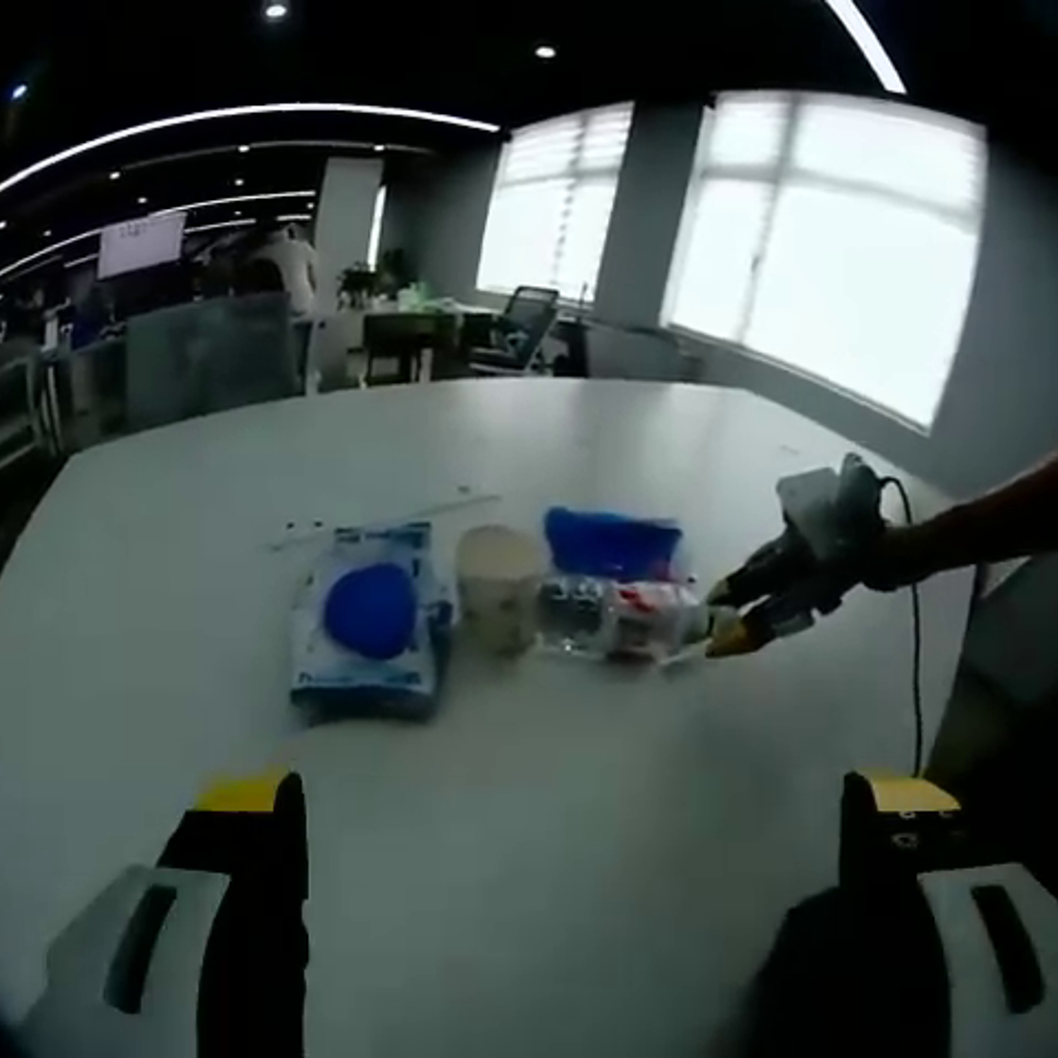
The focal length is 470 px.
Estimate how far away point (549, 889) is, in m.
0.223
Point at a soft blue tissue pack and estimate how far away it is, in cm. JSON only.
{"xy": [336, 677], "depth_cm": 29.4}
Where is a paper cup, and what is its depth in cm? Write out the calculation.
Pixel: (501, 563)
Endpoints: (501, 527), (501, 653)
Size in the image = 653 - 527 = 126 px
Actual size ≈ 10.1 cm
Distance from the camera = focal length · actual size / size in the image = 470 · 10.1 / 126 = 37.7 cm
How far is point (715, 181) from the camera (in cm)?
199.3
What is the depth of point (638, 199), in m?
2.364
